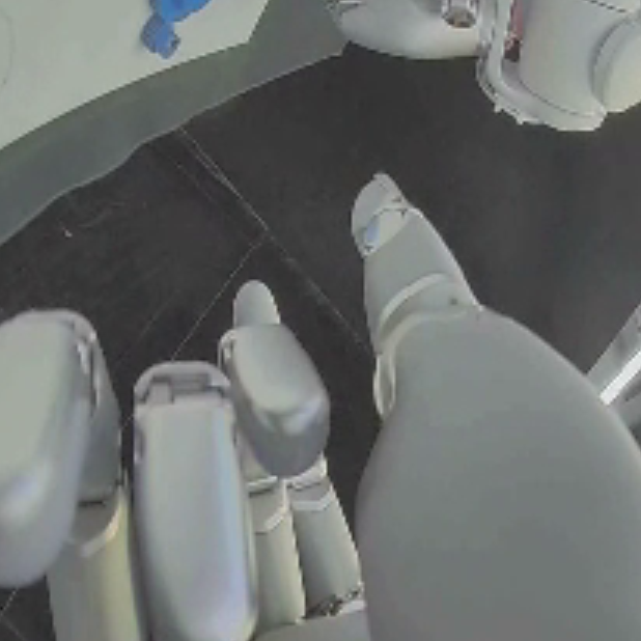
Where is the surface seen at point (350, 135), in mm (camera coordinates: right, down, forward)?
(64, -352, 961)

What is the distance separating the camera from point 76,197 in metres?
0.701

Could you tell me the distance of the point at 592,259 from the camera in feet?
3.498

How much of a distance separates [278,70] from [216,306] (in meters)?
0.426

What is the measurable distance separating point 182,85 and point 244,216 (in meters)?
0.603

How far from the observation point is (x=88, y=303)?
0.690 metres

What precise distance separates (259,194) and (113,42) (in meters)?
0.751

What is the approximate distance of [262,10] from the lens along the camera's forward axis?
405 millimetres

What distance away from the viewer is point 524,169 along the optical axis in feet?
3.242

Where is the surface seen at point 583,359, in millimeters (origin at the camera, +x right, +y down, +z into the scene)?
(833, 89, 1161)

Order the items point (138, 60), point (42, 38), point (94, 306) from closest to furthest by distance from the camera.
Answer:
point (42, 38)
point (138, 60)
point (94, 306)

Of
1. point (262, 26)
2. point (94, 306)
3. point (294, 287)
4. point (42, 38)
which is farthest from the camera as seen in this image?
point (294, 287)

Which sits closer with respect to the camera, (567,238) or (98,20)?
(98,20)

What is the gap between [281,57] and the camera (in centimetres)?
55.7

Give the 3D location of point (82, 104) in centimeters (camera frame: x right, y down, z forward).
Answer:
(-17.2, -12.4, 26.4)

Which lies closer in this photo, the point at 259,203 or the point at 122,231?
the point at 122,231

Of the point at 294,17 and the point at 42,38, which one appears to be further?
the point at 294,17

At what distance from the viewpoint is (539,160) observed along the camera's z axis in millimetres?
980

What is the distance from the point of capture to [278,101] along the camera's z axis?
3.059ft

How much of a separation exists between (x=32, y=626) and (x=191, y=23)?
749mm

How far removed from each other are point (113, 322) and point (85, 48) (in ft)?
1.832

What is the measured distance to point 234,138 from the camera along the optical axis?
0.949 metres

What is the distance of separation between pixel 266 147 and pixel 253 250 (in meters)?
0.197
